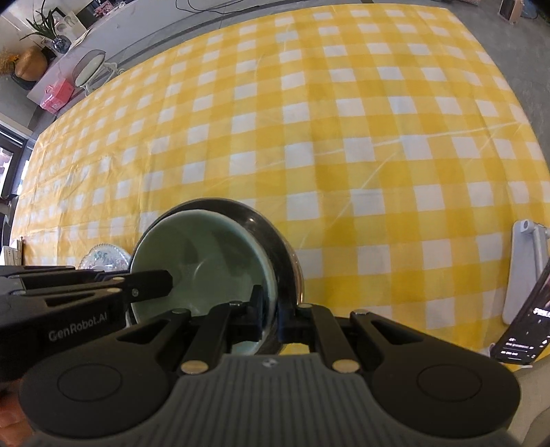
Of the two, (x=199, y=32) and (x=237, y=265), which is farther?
(x=199, y=32)

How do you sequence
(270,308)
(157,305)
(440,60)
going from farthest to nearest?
(440,60) > (157,305) > (270,308)

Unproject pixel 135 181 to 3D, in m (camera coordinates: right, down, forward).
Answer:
(-0.187, -0.069, 0.314)

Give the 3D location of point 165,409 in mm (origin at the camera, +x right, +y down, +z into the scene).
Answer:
(-22, 36, 40)

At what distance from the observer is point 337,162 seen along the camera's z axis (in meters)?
0.244

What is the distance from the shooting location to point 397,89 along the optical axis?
0.244 meters

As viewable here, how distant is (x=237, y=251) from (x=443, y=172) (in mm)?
214

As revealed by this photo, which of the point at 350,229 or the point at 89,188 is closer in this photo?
the point at 350,229

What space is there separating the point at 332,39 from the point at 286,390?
1.310 ft

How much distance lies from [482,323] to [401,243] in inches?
4.75

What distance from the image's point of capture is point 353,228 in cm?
22.7

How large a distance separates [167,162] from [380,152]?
0.253m

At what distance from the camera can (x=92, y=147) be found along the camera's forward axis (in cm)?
37.5

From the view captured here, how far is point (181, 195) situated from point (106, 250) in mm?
128

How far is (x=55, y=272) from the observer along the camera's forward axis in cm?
11.9

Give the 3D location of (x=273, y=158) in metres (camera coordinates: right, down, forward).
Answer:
(0.002, -0.077, 0.264)

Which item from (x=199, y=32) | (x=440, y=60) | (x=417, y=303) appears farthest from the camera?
(x=199, y=32)

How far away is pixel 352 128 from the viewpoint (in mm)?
248

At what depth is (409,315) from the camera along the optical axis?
196mm

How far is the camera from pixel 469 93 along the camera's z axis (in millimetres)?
217

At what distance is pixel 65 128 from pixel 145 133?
1.198ft

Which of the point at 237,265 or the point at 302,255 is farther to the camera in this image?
the point at 302,255

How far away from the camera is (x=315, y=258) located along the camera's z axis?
0.230 meters
